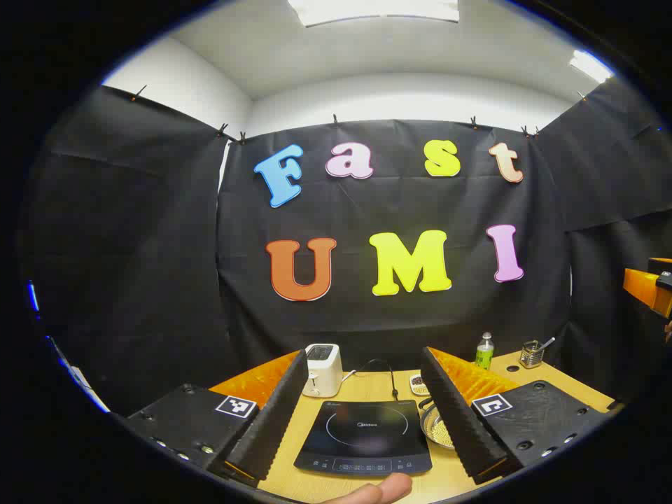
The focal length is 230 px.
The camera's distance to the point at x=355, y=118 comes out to 1.113 metres.
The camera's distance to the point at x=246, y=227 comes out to 1.040 metres.
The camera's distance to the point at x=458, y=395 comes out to 0.069 metres.
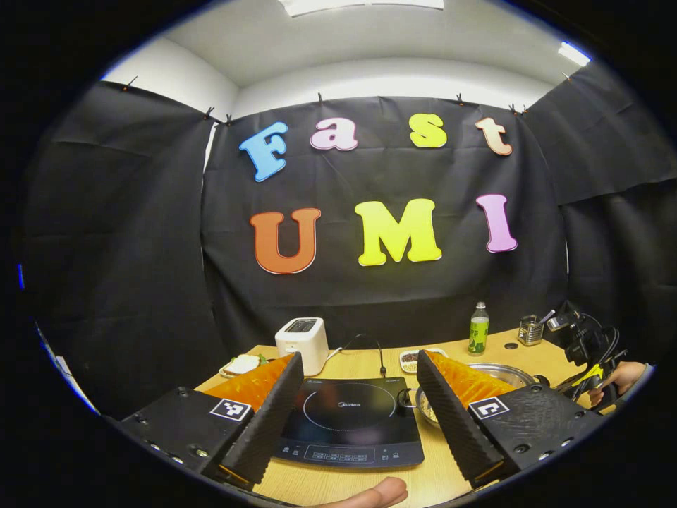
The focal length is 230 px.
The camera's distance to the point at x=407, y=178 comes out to 0.918 metres.
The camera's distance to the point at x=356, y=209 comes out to 0.925 metres.
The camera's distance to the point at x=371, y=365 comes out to 0.672 metres.
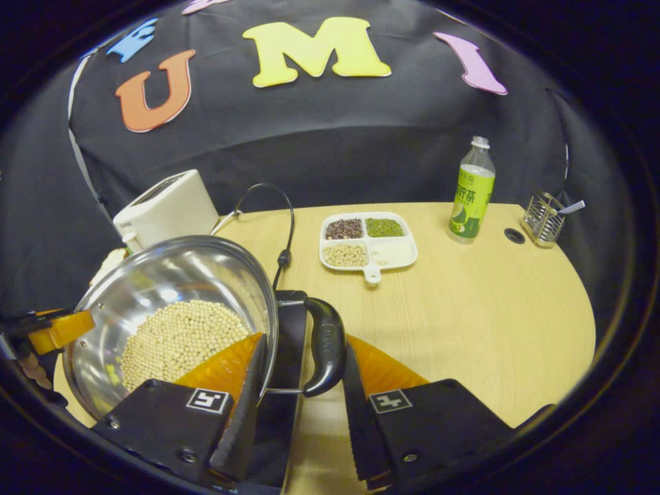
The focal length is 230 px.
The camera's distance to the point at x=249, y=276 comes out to 0.185 metres.
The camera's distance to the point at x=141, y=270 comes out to 0.197 metres.
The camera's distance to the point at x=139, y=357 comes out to 0.152 metres.
